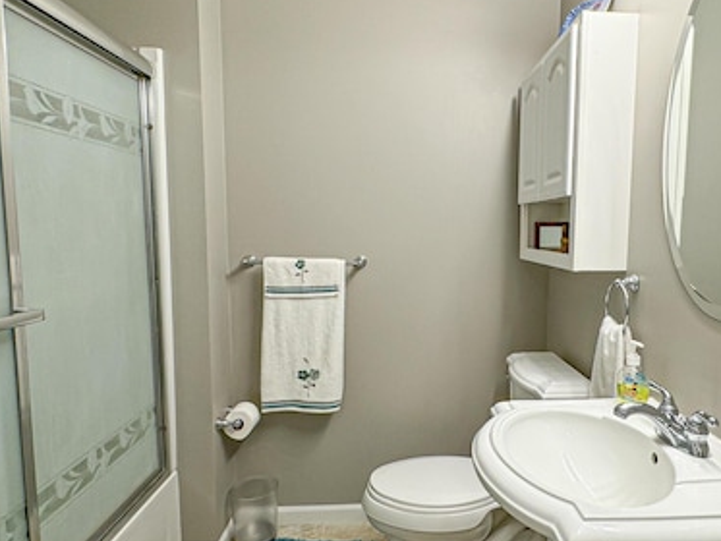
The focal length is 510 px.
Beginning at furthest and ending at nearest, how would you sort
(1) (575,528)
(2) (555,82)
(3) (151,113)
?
(3) (151,113) > (2) (555,82) > (1) (575,528)

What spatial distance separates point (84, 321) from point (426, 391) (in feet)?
4.12

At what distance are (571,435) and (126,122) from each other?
1643 millimetres

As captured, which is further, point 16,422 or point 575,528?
point 16,422

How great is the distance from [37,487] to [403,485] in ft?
3.29

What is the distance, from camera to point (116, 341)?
1690mm

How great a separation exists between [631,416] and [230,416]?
1457mm

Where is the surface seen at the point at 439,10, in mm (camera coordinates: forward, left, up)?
(1988, -325, 1013)

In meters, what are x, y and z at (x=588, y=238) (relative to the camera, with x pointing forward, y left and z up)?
(1.37, -0.65, 0.09)

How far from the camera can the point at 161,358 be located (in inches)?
76.3

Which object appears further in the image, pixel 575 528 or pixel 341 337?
pixel 341 337

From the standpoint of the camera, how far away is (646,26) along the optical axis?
1.26 m

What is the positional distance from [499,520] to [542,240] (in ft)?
3.21

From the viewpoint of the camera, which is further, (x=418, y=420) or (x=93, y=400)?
(x=418, y=420)

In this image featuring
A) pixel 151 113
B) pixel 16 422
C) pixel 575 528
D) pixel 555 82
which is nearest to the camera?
pixel 575 528

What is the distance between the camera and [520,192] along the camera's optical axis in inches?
73.0

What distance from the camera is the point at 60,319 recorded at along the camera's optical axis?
143cm

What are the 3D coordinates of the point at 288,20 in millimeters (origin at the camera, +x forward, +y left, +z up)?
(2024, 254, 955)

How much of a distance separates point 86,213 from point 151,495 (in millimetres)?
971

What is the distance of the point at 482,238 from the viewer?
2.05 metres

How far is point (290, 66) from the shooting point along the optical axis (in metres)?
2.04

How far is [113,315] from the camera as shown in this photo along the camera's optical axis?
1.67 metres

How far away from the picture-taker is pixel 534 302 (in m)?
2.07
